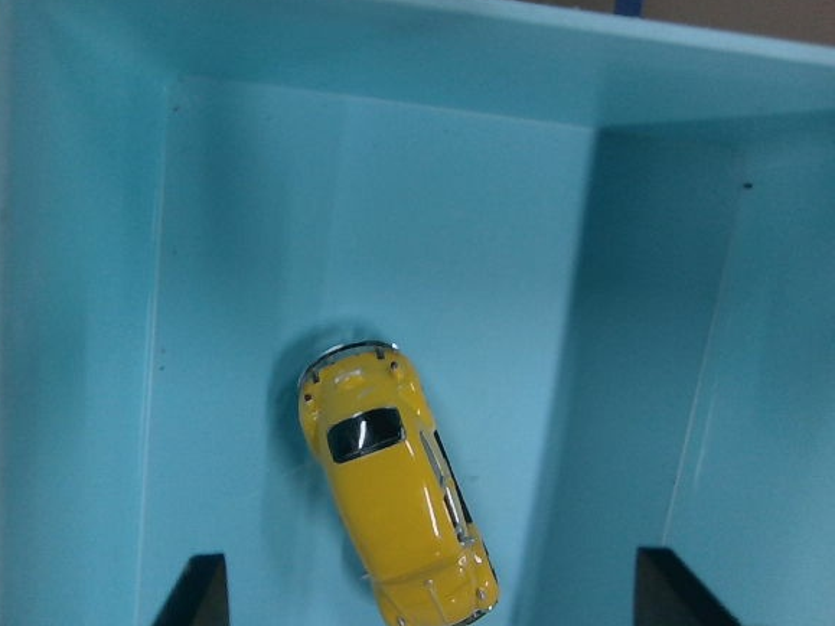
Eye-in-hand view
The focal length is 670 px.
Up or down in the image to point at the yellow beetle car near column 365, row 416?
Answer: Up.
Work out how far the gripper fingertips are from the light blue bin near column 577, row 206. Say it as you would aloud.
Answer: One hundred fifty-seven millimetres.
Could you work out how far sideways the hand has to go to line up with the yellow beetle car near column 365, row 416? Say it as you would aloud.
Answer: Left sixteen millimetres.
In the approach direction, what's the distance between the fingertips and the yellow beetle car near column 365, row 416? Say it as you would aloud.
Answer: Eighty millimetres.
